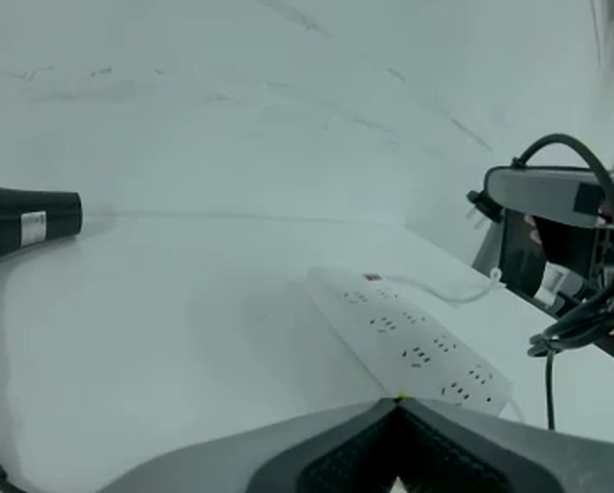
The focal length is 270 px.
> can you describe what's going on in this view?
the gripper is pointing over a pale, mostly empty surface with a white object lying in front of it. a dark cylindrical thing pokes in from the left, and a dark device with a bundled black cable is on the right. the background is pale with some faint marks on it.
> Farther one, point (512, 287) or the white power strip @ (406, 340)?
Point (512, 287).
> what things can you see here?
a power strip, a dark cylindrical object, a dark device, cables and a gripper
> What is the depth value of the point @ (593, 336) (millimeters)?
74 millimeters.
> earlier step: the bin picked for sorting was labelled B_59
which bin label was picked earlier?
B_59
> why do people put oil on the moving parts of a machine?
oil cuts down friction so the parts move smoothly and wear out more slowly.
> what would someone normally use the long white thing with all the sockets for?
it's for plugging several electrical devices into one wall outlet.
